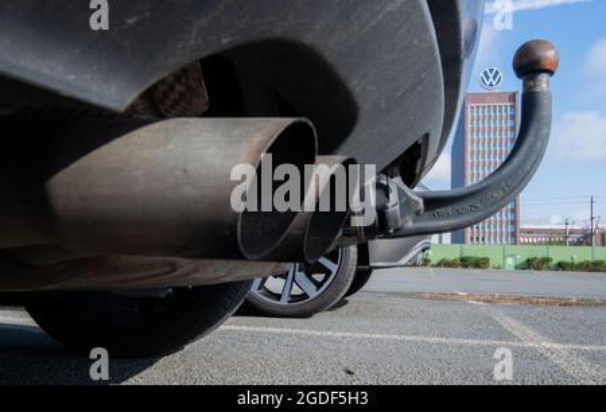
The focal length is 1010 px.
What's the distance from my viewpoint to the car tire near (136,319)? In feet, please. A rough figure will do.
8 feet

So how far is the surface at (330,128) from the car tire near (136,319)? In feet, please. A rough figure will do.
3 feet

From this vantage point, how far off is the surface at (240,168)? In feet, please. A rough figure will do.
4 feet

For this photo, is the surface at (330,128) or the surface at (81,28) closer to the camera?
the surface at (81,28)

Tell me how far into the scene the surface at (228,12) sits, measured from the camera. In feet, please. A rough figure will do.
5 feet

